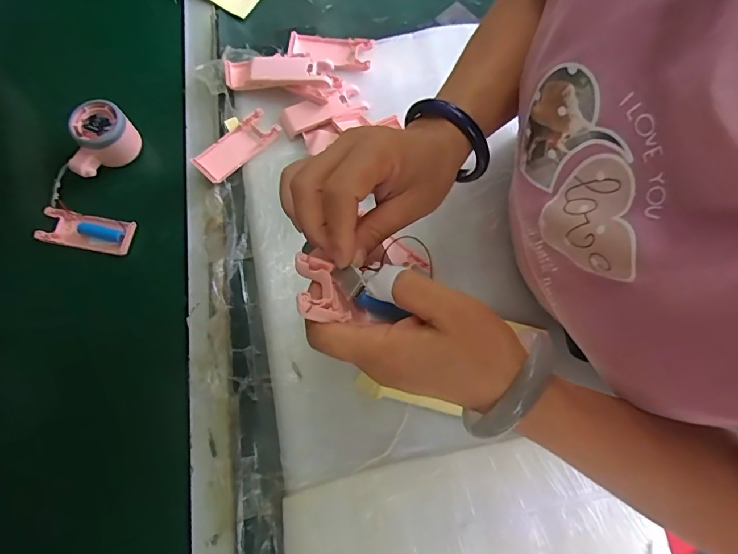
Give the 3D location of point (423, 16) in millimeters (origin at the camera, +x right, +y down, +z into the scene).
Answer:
(74, -356, 611)

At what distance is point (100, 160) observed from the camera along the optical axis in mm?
515

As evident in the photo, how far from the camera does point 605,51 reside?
0.23 metres

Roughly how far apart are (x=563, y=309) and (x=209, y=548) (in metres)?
0.38

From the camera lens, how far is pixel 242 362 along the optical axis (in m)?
0.46

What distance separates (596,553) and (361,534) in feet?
0.71

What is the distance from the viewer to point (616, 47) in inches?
8.95

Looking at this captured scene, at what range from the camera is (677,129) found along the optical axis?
0.21 m

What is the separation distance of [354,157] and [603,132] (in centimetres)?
14.2

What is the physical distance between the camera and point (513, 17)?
1.064 feet

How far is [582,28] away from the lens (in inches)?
9.25

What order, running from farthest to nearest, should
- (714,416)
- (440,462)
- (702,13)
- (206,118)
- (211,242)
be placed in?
1. (206,118)
2. (211,242)
3. (440,462)
4. (714,416)
5. (702,13)

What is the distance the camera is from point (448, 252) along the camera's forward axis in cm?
52.1

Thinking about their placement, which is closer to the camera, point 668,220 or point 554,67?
point 668,220

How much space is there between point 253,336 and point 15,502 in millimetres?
293

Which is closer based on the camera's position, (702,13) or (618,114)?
(702,13)

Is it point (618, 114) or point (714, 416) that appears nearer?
point (714, 416)

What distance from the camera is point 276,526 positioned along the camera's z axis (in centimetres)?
42.1

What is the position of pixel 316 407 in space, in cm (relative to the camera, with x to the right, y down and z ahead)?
(-5.3, 13.3, 45.4)

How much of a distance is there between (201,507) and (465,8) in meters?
0.68

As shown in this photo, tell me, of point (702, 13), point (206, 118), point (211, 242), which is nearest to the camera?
point (702, 13)

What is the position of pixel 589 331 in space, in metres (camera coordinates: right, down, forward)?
(0.141, 0.035, 0.286)

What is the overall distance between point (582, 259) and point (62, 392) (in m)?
0.56
